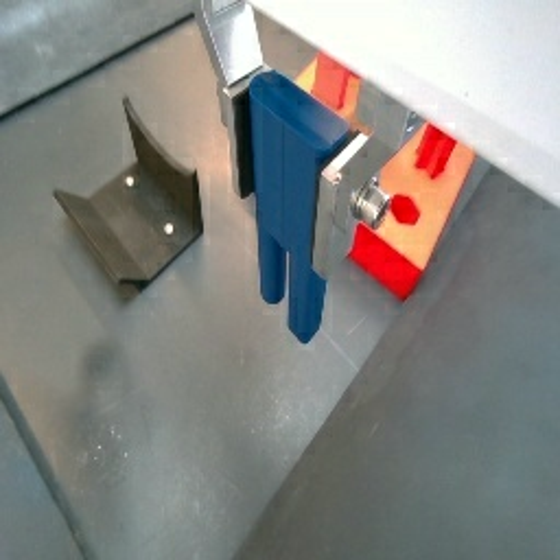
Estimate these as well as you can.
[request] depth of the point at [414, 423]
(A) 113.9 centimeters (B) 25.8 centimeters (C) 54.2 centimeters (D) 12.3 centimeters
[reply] (B) 25.8 centimeters
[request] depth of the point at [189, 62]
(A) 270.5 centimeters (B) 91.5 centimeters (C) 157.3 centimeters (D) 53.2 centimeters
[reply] (D) 53.2 centimeters
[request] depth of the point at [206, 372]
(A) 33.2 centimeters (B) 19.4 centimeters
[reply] (A) 33.2 centimeters
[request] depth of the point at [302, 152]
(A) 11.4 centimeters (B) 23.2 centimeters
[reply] (A) 11.4 centimeters
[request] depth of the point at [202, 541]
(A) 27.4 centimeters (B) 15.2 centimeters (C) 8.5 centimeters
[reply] (A) 27.4 centimeters
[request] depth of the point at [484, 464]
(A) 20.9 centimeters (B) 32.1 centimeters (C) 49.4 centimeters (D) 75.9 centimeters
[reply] (A) 20.9 centimeters
